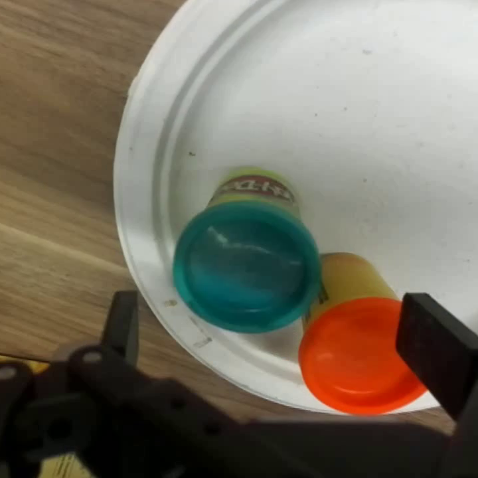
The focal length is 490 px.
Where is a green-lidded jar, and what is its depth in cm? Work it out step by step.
Position in the image: (247, 266)
Edges: (175, 286), (307, 228)
Span in pixels = √((307 - 175)² + (286 - 228)²) = 144 px
Physical span ≈ 4.9 cm
Distance = focal length · physical span / span in pixels = 490 · 4.9 / 144 = 16.7 cm
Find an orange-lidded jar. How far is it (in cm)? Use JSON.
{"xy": [356, 356], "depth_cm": 17.9}
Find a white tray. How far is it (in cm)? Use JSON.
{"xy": [422, 152], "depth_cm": 19.8}
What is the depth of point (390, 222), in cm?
21.2
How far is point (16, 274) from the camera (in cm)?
24.2
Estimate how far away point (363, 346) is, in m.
0.178
